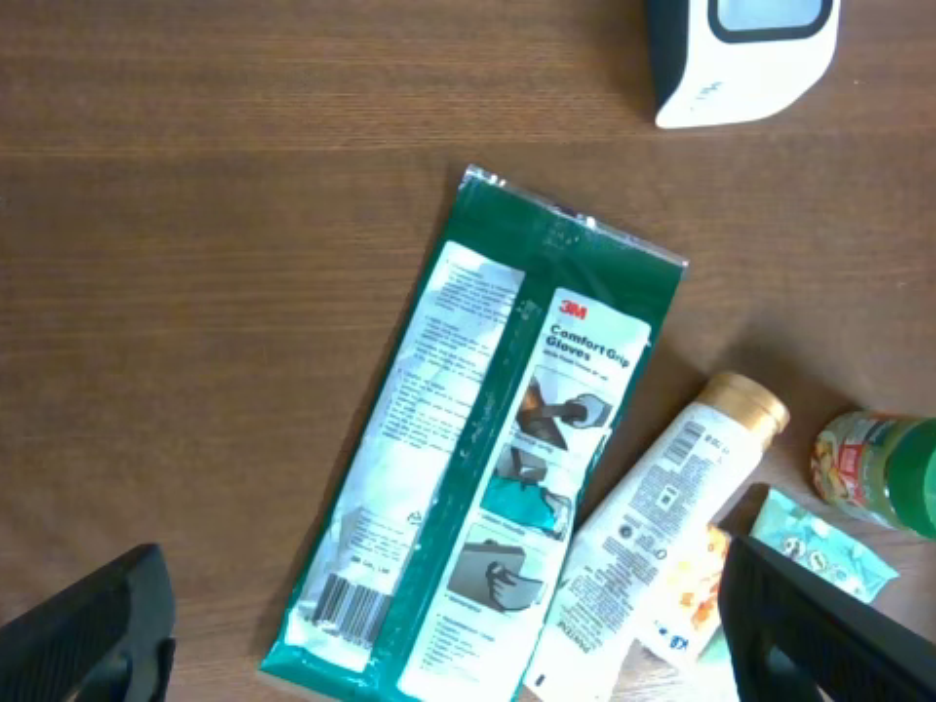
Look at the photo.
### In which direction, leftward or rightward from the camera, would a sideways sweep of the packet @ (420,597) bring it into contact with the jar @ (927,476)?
rightward

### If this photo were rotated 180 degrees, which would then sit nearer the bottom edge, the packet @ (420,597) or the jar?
the jar

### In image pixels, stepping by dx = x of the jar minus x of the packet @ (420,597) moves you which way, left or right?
right

